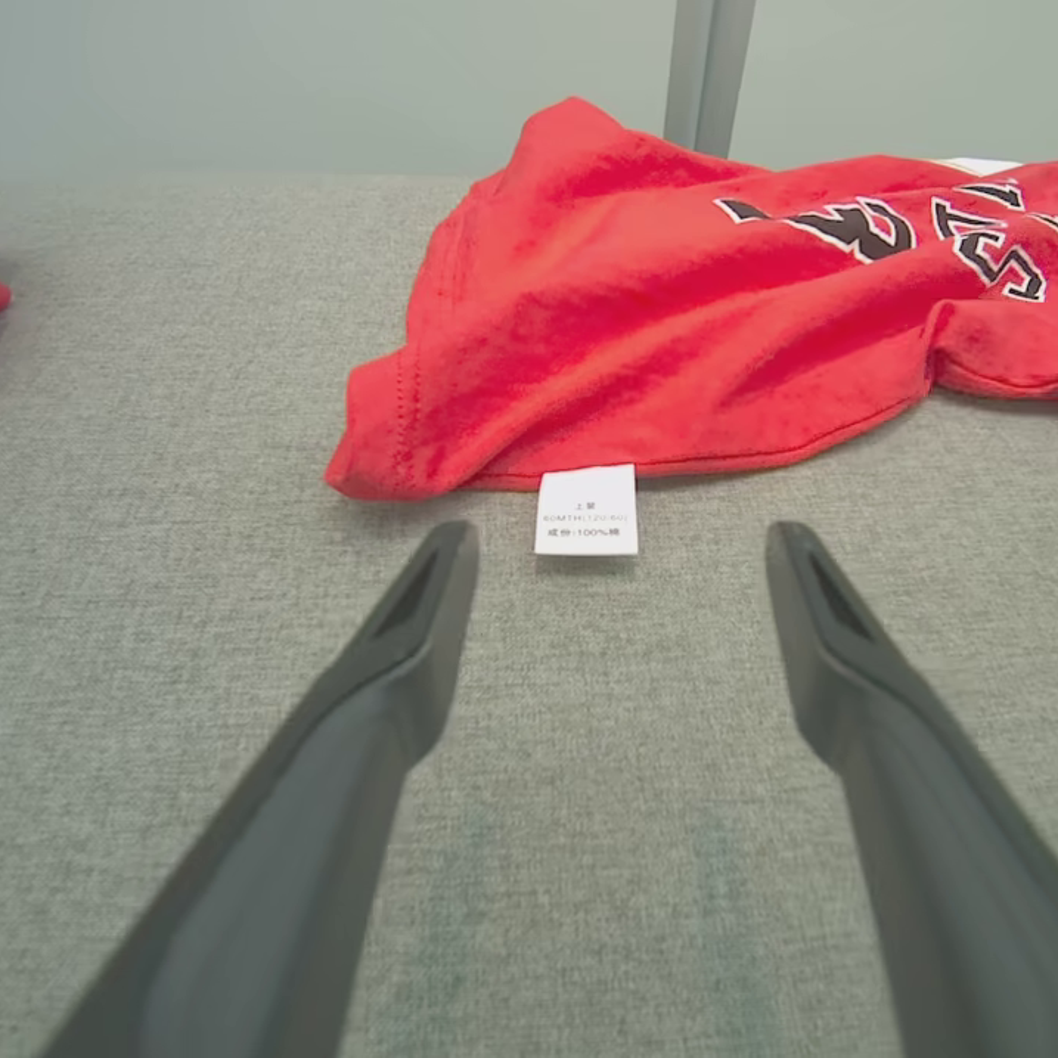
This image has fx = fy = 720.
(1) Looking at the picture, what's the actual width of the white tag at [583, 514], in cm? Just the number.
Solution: 2.5
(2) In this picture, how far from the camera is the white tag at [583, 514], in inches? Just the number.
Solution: 7.4
